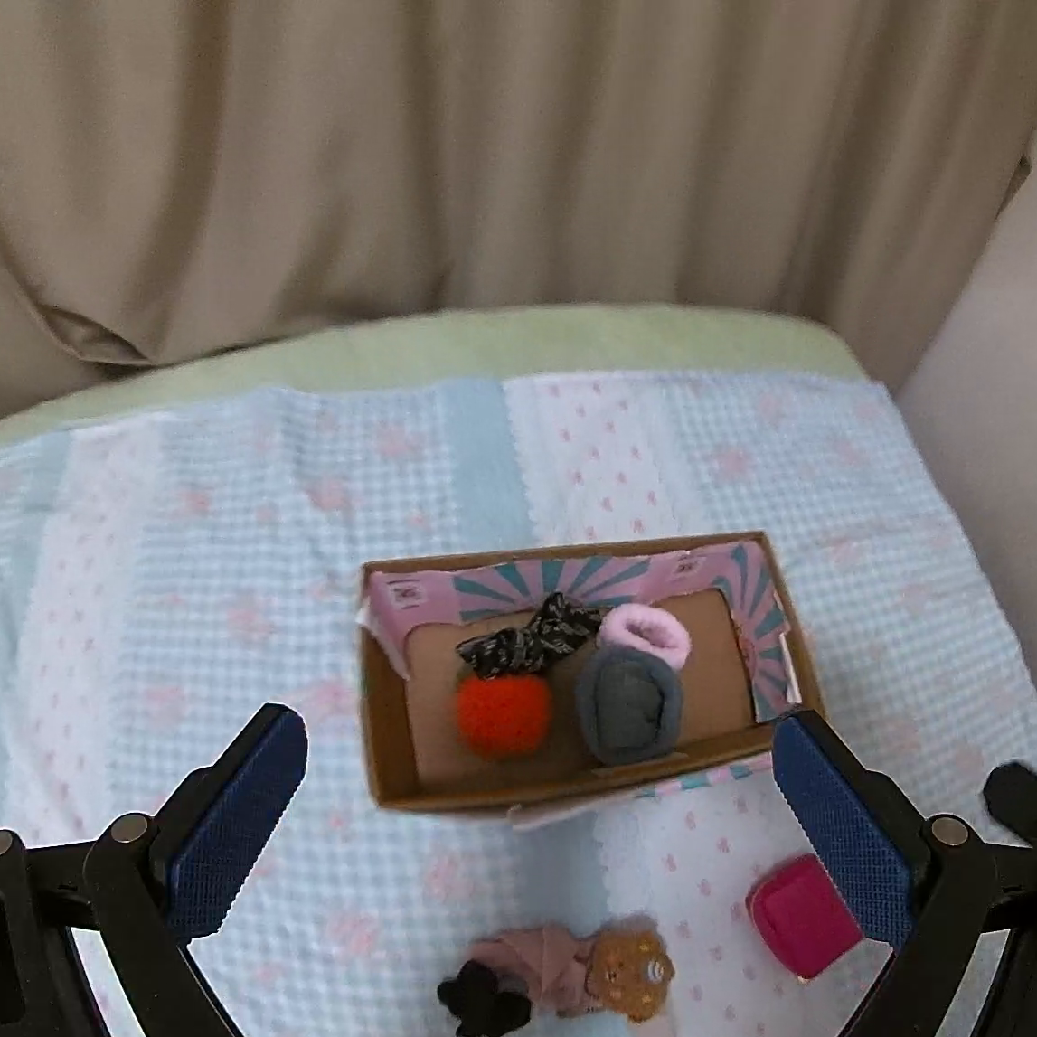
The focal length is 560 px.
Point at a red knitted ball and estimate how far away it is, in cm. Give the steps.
Pixel: (502, 713)
Opposite edges: (455, 717), (552, 720)
Apparent span = sqrt((552 - 455)^2 + (720 - 717)^2) = 97 px
Real span: about 7.2 cm
Depth = focal length * real span / apparent span = 560 * 7.2 / 97 = 41.6 cm
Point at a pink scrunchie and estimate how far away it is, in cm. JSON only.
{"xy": [646, 633], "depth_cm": 44.3}
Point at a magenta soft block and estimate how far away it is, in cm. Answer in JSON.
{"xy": [798, 917], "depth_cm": 33.6}
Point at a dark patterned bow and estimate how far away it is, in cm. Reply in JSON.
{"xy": [532, 637], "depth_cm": 42.1}
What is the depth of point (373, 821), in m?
0.390
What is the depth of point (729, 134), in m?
0.539
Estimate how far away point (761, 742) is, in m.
0.346
